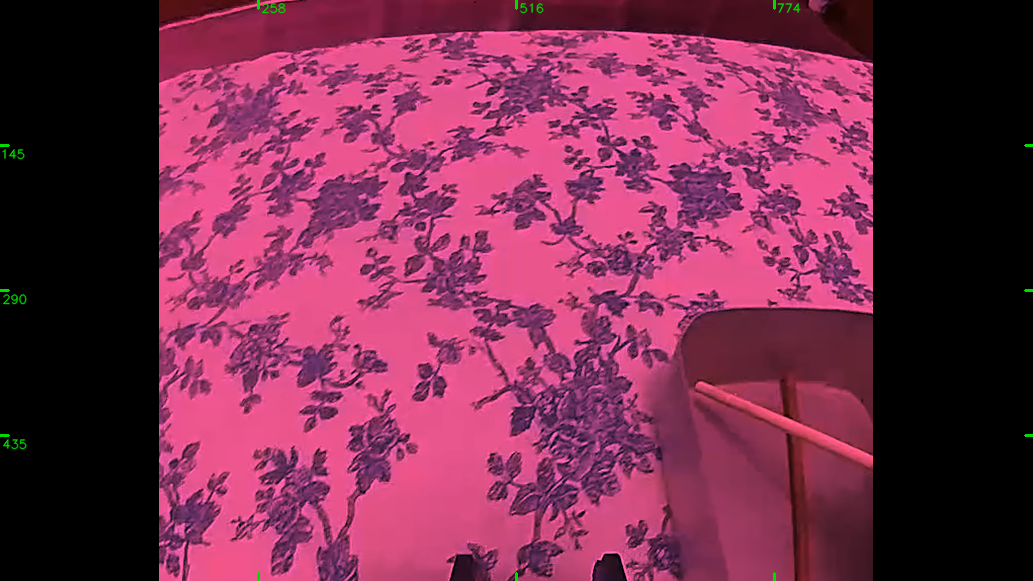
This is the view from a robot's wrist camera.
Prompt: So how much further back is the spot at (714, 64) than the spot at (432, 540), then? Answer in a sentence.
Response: The spot at (714, 64) is more remote from the camera than the spot at (432, 540) by 31.4 cm.

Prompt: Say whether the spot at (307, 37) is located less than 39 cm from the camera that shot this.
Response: No.

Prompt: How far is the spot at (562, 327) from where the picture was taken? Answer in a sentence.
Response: The camera is separated from the spot at (562, 327) by 31.2 cm.

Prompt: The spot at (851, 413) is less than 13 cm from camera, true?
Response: No.

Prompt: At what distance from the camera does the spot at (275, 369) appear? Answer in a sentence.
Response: The estimated depth of the spot at (275, 369) from the camera is 29.4 cm.

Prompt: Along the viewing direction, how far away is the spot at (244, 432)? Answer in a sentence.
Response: Seen from the camera, the spot at (244, 432) lies at a depth of 26.8 cm.

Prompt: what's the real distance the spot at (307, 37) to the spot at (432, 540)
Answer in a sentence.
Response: distance from the spot at (307, 37) to the spot at (432, 540) is roughly 85.8 cm

